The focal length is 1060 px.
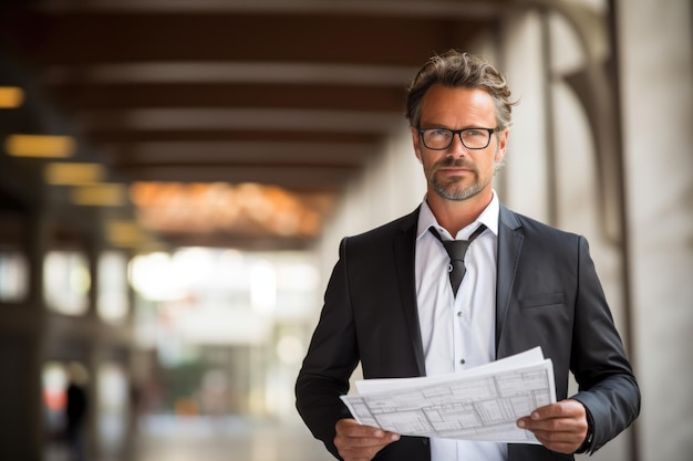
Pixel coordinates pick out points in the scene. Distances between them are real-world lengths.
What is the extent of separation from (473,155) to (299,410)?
2.61 feet

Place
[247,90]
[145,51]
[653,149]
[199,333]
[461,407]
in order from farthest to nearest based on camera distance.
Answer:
1. [199,333]
2. [247,90]
3. [145,51]
4. [653,149]
5. [461,407]

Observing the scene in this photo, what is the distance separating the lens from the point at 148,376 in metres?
41.9

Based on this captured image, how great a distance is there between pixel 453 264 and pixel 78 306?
19.5 m

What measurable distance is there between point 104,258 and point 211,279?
19564 millimetres

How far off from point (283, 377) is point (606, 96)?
38.5m

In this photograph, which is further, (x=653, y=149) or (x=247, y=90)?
(x=247, y=90)

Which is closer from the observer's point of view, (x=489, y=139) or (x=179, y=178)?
(x=489, y=139)

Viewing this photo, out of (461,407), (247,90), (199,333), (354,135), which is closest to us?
(461,407)

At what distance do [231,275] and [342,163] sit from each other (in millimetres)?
21622

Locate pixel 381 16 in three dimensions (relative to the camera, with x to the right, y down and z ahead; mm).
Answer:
(444, -2736, 13500)

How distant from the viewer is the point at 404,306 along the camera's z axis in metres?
2.50

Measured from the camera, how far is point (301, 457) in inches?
789

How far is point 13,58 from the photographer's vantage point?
1392 cm

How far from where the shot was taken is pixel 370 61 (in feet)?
46.6

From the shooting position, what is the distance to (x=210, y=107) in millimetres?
16906

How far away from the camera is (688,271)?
6816mm

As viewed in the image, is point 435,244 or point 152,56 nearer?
point 435,244

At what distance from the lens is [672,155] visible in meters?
6.89

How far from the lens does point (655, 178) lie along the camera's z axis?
22.6ft

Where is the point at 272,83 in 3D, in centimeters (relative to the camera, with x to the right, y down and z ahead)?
(-117, -234, 1686)

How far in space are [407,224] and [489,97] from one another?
390 mm

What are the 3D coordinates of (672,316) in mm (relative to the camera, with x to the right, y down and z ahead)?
(2109, 559, 6855)
